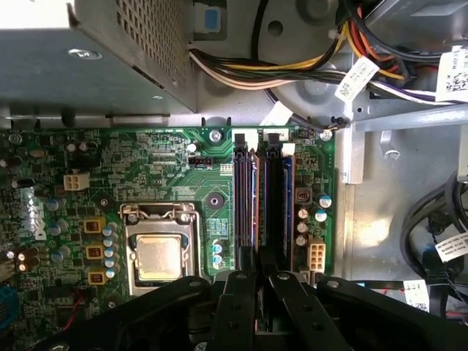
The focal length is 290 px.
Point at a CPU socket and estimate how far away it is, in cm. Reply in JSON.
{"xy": [161, 230], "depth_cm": 19.3}
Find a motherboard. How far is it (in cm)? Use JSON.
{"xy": [112, 213], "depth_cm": 19.6}
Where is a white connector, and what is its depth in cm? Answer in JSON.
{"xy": [77, 182], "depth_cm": 18.3}
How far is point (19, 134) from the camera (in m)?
0.19
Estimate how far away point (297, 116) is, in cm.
18.7
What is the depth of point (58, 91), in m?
0.11
